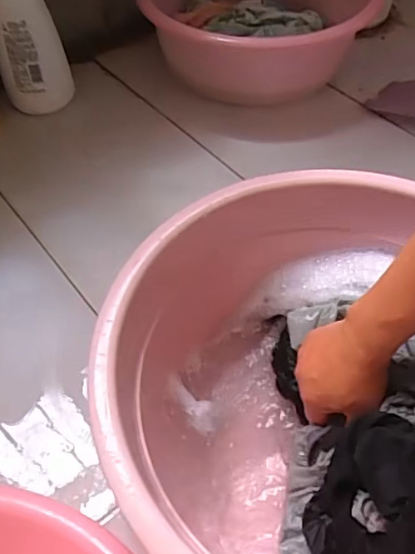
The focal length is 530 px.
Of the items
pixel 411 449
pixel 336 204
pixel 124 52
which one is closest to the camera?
pixel 411 449

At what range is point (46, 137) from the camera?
820mm

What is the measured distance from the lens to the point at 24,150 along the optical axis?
0.801m

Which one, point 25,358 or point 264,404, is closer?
point 264,404

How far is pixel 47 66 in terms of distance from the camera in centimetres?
81.4

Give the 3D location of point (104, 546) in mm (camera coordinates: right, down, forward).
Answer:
(-84, 220, 430)

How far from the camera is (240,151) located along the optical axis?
0.829 metres

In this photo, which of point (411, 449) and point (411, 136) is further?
point (411, 136)

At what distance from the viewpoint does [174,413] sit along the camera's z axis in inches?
20.61

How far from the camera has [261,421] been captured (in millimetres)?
549

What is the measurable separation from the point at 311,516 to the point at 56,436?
26.5cm

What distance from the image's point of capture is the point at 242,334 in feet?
1.982

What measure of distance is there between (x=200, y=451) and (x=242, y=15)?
2.290 ft

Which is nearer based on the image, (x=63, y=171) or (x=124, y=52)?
(x=63, y=171)

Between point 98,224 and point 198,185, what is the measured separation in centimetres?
16.6

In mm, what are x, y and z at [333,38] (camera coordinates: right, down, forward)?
(178, -338, 758)

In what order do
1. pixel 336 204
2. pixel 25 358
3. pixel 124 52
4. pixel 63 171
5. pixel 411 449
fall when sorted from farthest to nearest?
pixel 124 52 > pixel 63 171 > pixel 25 358 > pixel 336 204 > pixel 411 449

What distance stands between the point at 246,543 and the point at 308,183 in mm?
350

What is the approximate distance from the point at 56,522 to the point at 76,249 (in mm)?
366

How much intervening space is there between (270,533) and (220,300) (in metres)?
0.236

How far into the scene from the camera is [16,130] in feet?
2.716

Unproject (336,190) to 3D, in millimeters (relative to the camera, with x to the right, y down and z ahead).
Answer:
(130, -88, 540)

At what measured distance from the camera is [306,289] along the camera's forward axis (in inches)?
22.22
